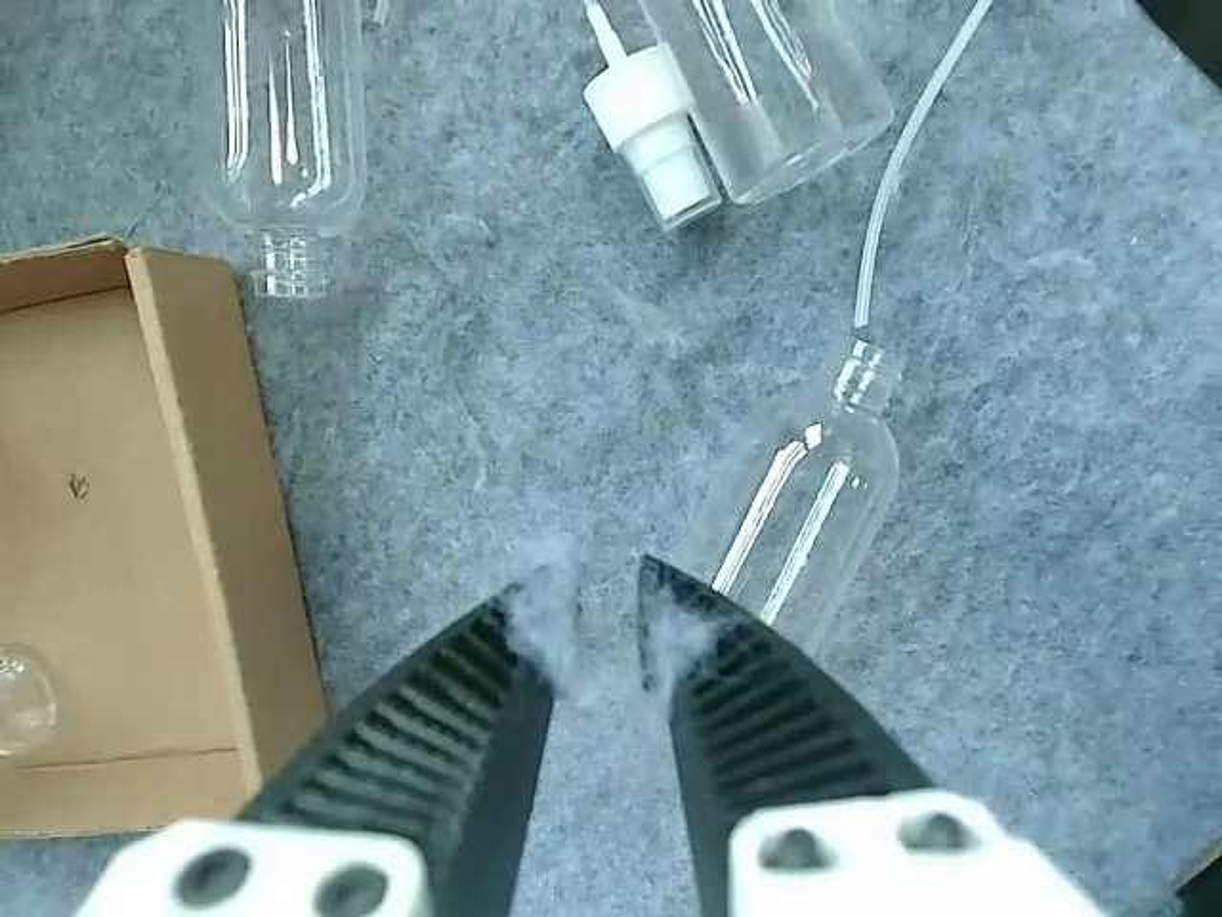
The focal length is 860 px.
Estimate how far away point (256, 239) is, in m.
0.25
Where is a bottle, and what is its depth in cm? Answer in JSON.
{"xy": [787, 524], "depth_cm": 23.8}
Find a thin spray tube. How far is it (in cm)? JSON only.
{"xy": [969, 27], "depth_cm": 21.2}
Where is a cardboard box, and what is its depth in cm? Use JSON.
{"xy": [149, 574], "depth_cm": 27.0}
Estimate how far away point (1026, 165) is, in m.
0.21
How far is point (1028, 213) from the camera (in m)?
0.22
